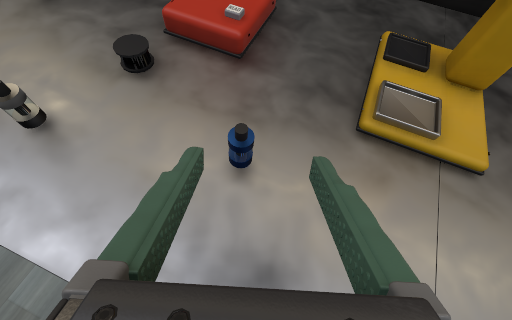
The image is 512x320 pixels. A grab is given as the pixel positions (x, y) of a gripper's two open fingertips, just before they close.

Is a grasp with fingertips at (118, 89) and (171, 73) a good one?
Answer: No

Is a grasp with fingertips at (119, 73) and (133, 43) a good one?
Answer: Yes

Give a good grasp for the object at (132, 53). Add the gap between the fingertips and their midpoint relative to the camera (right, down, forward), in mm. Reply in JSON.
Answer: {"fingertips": [[110, 64], [161, 52]], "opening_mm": 64, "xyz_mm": [-154, -131, 318]}

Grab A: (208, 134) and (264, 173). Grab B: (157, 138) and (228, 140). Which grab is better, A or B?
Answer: A

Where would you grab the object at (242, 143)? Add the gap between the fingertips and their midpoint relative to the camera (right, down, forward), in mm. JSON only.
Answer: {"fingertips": [[216, 147], [264, 148]], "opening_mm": 47, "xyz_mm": [-15, -12, 242]}

